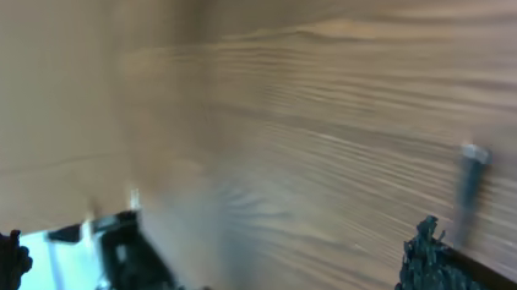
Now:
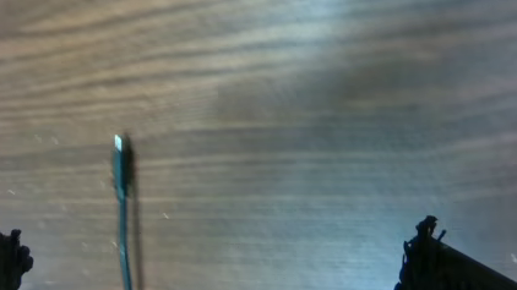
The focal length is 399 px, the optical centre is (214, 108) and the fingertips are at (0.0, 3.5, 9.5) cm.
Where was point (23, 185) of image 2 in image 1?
[358, 156]
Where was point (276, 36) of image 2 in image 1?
out of view
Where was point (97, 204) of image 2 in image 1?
[426, 200]
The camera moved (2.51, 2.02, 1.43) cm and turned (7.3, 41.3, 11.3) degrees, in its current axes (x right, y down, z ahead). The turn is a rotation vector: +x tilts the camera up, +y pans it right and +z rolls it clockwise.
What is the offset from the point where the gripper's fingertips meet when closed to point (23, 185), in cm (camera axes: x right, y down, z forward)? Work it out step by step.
Match in image 1: (358, 156)
Lens distortion: small
Without the rotation = (358, 156) rotated by (-7.3, -41.3, -11.3) degrees = (71, 211)
Parallax in x = 71 - 23 = 48 px
Pixels from centre = 71 - 214 = -143 px
Depth = (focal length * move right - pixels from centre * move ahead) / parallax = (399 * 2.51 - (-143) * 1.43) / 48 = (1001.49 - (-204.49)) / 48 = 1205.98 / 48 = 25.1 cm
Right of the camera = (x - centre x) * depth / focal length = (23 - 214) * 25.1 / 399 = -12.0 cm
Down from the camera = (y - centre y) * depth / focal length = (185 - 108) * 25.1 / 399 = 4.8 cm
From the fingertips = (right, down, depth) - fingertips = (-12.0, 4.8, 25.1) - (0.0, 3.5, 9.5) = (-12.0, 1.3, 15.6) cm
Would closing now pinch that exact spot? no
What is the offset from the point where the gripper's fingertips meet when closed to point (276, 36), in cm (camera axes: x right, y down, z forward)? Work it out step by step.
Match in image 1: out of view, so can't triangulate
Depth by eye ≈ 18.0 cm
Right of the camera = (x - centre x) * depth / focal length = (276 - 214) * 18.0 / 399 = 2.8 cm
Down from the camera = (y - centre y) * depth / focal length = (36 - 108) * 18.0 / 399 = -3.2 cm
From the fingertips = (right, down, depth) - fingertips = (2.8, -3.2, 18.0) - (0.0, 3.5, 9.5) = (2.8, -6.7, 8.5) cm
Would closing now pinch that exact spot? no
